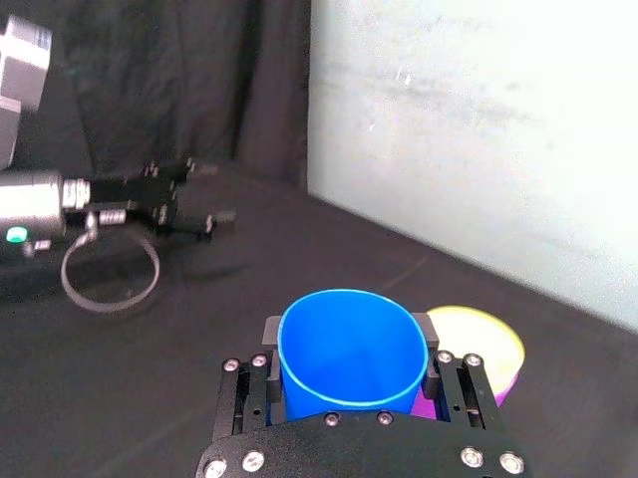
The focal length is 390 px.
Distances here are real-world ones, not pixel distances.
(1) Please compute the straight-line distance between pixel [287, 280] and pixel [166, 116]. Tell me briefly.
Solution: The straight-line distance between pixel [287, 280] and pixel [166, 116] is 519 millimetres.
(2) From this vantage point, how far off is the purple cup at [503, 383]? Use a full sentence.
Solution: The camera's distance to the purple cup at [503, 383] comes out to 215 millimetres.
(3) Which is at a greater distance from the camera, pixel [191, 170] or pixel [287, 225]? Use a full sentence.
Solution: Ranking pixel [191, 170] and pixel [287, 225] by depth, the farther comes out as pixel [287, 225].
(4) Tell me how far into the scene pixel [166, 116] sits, measured from the camera. Tell me briefly.
Solution: The depth at pixel [166, 116] is 783 millimetres.
(5) Is pixel [287, 280] nearer to the point the photo was taken from than pixel [198, 81]?
Solution: Yep.
(6) Less than 400 millimetres from the camera: is that where pixel [444, 161] is?
Solution: Nope.
(7) How much distance lies between the purple cup at [503, 383] and pixel [475, 257], point to point? Use a full sentence.
Solution: The distance of the purple cup at [503, 383] from pixel [475, 257] is about 629 millimetres.
(8) I want to know how far pixel [475, 257] is from the camera. Tell me briefly.
Solution: Pixel [475, 257] is at a depth of 805 millimetres.
